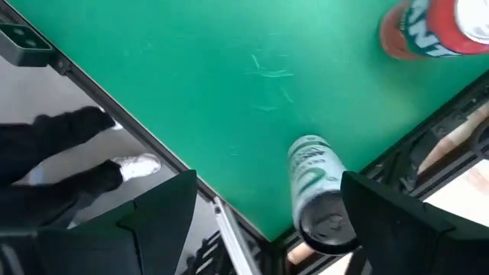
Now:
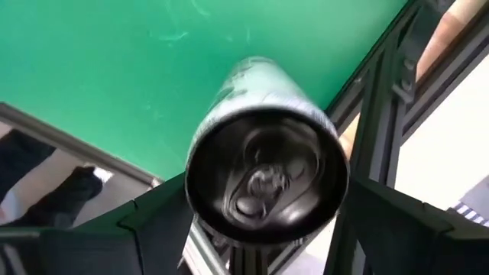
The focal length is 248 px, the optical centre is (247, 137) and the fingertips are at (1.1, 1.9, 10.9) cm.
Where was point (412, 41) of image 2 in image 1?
[418, 151]
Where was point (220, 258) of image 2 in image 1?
[255, 262]
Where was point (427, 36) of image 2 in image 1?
[428, 151]
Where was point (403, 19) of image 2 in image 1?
[416, 134]
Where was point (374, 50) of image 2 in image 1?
[392, 148]
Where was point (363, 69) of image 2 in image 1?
[382, 159]
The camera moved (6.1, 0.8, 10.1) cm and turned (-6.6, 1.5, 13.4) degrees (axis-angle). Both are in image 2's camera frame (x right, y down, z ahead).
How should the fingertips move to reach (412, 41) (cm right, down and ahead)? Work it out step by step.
Match in image 1: (418, 151)
Lens distortion: small
Corrected for the turn = (418, 151) rotated by (6.6, -1.5, -13.4) degrees = (405, 84)
Disparity in y = 84 - 41 = 43 px
Pixels from centre = 84 - 137 = -53 px
Depth = (focal length * move down - pixels from centre * move ahead) / disparity = (248 * 0.8 - (-53) * 10.1) / 43 = (198.4 - (-535.3)) / 43 = 733.7 / 43 = 17.1 cm
Right of the camera: about 11.6 cm
Down from the camera: about -6.7 cm
From the fingertips = (right, down, depth) - fingertips = (11.6, -6.7, 17.1) - (1.1, 1.9, 10.9) = (10.5, -8.6, 6.2) cm
Between the fingers? no
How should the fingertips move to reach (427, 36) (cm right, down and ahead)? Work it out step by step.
Match in image 1: (428, 151)
Lens distortion: small
Corrected for the turn = (428, 151) rotated by (6.6, -1.5, -13.4) degrees = (415, 81)
Disparity in y = 81 - 36 = 45 px
Pixels from centre = 81 - 137 = -56 px
Depth = (focal length * move down - pixels from centre * move ahead) / disparity = (248 * 0.8 - (-56) * 10.1) / 45 = (198.4 - (-565.6)) / 45 = 764 / 45 = 17.0 cm
Right of the camera: about 12.5 cm
Down from the camera: about -7.1 cm
From the fingertips = (right, down, depth) - fingertips = (12.5, -7.1, 17.0) - (1.1, 1.9, 10.9) = (11.4, -9.0, 6.1) cm
Between the fingers? no
